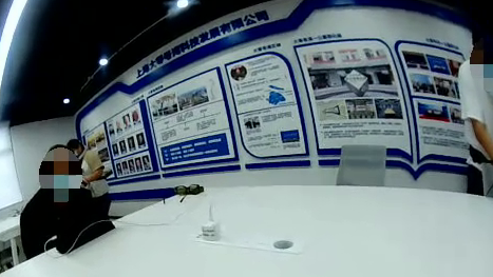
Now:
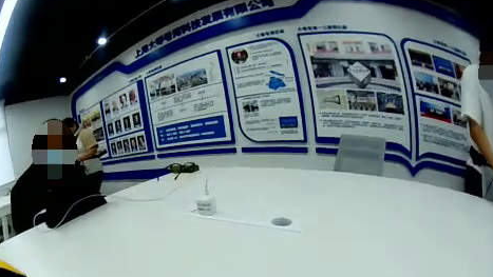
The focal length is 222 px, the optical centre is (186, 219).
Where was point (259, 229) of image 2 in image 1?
[263, 252]
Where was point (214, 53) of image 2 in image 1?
[214, 70]
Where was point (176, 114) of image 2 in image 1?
[180, 133]
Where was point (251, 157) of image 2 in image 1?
[255, 173]
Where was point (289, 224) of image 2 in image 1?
[291, 247]
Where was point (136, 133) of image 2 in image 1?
[141, 153]
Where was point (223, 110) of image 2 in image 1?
[225, 127]
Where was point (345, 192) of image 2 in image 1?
[347, 207]
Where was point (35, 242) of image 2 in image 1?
[47, 269]
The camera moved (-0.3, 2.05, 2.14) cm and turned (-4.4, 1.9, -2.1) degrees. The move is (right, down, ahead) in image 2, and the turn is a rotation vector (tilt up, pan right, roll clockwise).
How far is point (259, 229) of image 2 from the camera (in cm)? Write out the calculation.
Same point in image 1: (263, 252)
Lens distortion: small
Without the rotation = (263, 252) rotated by (4.4, -1.9, 2.1) degrees = (253, 237)
Parallax in y = 237 − 229 = 8 px, too small to triangulate
Depth by eye ≈ 39.8 cm
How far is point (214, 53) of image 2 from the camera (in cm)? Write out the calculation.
Same point in image 1: (214, 70)
Lens distortion: too large to triangulate
Depth by eye ≈ 187.1 cm
